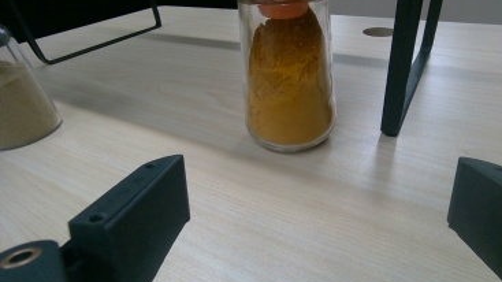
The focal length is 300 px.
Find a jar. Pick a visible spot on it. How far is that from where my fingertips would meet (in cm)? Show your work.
Where the fingertips would meet: pixel (313, 163), depth ≈ 11.2 cm
Jar: pixel (282, 7), depth ≈ 11.0 cm
Forward = object depth − fingertip depth = 11.0 − 11.2 = -0.2 cm
Right of the fingertips ≈ -1.1 cm
Down from the fingertips ≈ -5.8 cm
Straight-line distance = √(forward² + right² + down²) = √((-0.2)² + (-1.1)² + (-5.8)²) = 5.9 cm
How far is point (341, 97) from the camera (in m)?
0.18
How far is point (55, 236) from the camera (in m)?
0.11
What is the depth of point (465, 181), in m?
0.06
